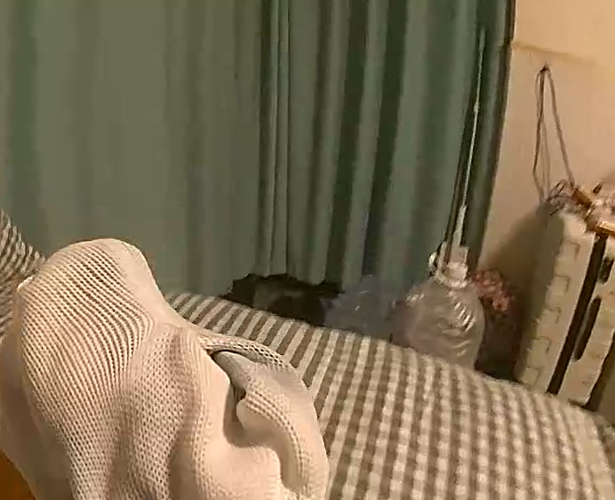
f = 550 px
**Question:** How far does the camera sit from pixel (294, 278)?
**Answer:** 2.32 metres or so.

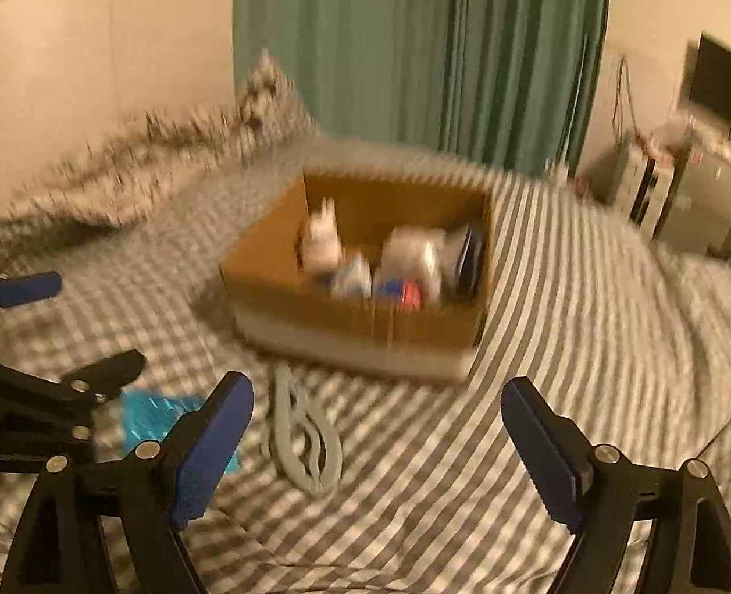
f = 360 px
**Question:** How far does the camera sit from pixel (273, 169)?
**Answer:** 0.61 metres or so.

